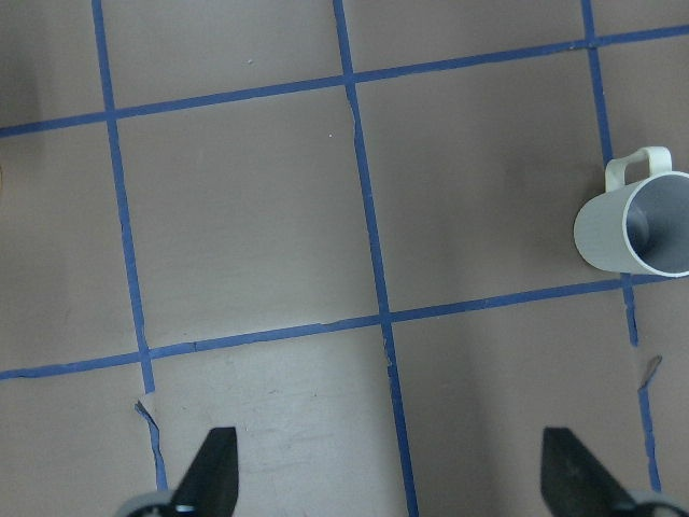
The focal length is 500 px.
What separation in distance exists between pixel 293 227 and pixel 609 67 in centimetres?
35.3

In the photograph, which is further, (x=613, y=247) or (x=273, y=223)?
(x=273, y=223)

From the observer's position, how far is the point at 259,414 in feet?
1.613

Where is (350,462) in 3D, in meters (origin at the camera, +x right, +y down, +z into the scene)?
(0.003, 0.198, 0.491)

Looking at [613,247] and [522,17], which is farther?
[522,17]

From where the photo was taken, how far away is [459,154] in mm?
495

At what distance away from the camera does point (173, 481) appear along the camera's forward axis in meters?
0.491

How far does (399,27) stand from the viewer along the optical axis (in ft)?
1.629

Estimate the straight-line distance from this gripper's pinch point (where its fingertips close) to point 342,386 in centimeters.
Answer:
33.8

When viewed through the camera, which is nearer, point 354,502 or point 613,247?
point 613,247

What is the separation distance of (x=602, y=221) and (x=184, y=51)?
426 mm

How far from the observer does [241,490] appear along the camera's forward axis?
491mm

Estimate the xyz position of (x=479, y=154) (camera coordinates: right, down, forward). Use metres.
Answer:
(0.131, -0.105, 0.495)

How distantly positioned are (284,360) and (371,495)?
158mm

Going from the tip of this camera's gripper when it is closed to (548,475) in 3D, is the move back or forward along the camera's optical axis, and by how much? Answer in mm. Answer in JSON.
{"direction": "back", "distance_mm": 19}

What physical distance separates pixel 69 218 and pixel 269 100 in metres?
0.231

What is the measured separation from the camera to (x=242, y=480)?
491 millimetres

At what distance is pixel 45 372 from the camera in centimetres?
49.3

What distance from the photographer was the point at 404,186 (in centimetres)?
49.4

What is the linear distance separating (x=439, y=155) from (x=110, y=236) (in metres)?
0.336

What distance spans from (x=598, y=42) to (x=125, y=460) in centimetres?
62.5

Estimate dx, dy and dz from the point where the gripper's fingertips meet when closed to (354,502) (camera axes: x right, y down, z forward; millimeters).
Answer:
(-5, 180, 330)

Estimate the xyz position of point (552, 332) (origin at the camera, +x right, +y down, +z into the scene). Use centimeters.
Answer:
(20.2, 7.1, 49.2)

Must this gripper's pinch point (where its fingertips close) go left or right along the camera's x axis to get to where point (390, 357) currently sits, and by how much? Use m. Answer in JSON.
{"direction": "right", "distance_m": 0.030}

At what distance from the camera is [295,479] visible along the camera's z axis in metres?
0.491
